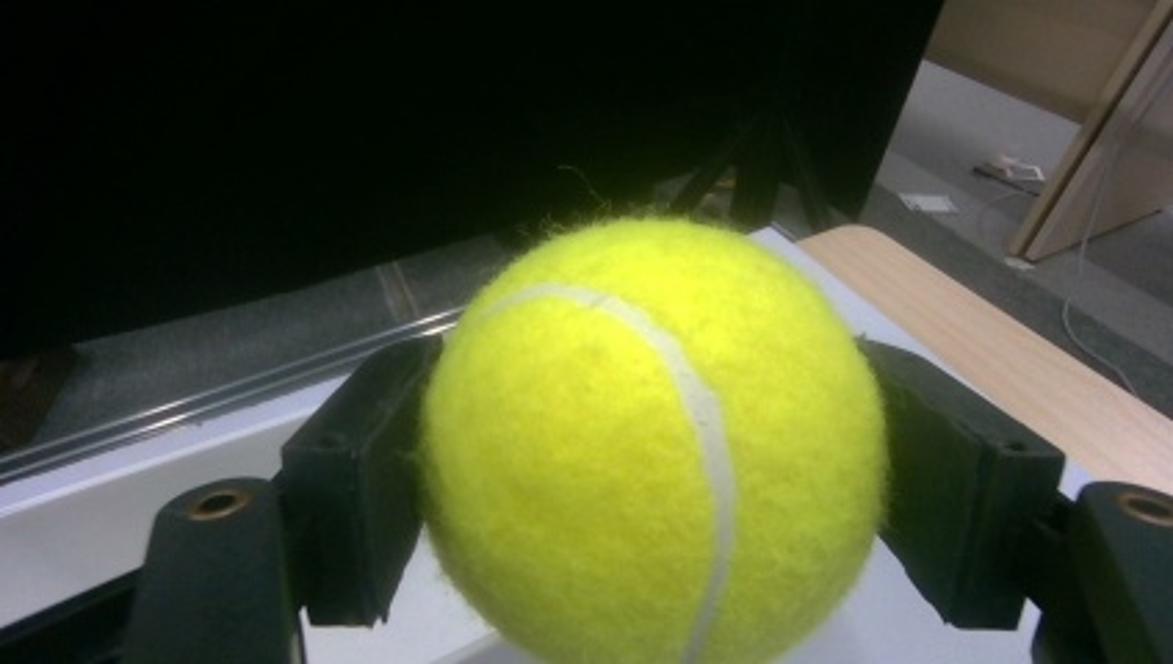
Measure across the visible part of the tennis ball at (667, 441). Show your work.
Real size ≈ 6.1 cm
Opposite edges: (421, 441), (883, 441)
Size in the image = 883 − 421 = 462 px
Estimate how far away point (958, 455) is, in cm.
7.2
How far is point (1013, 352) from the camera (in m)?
0.38
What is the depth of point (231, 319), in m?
1.30
